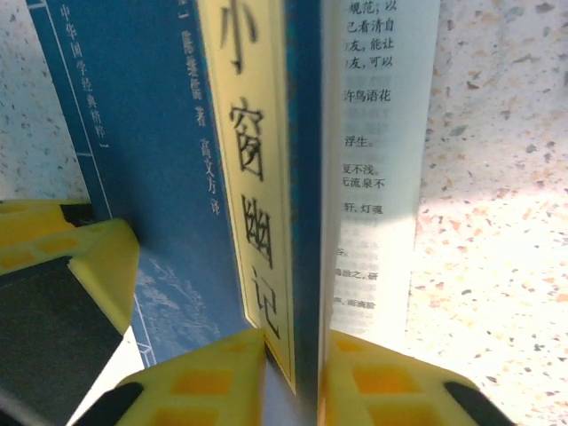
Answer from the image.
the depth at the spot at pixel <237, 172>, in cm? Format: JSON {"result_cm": 8.4}
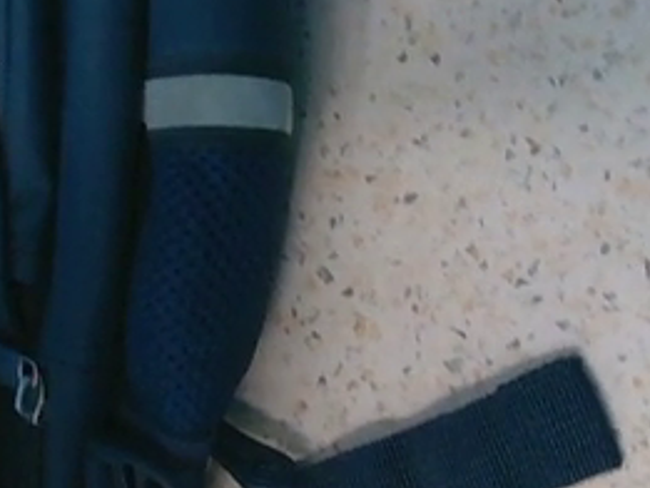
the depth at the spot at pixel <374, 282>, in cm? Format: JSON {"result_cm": 22.7}
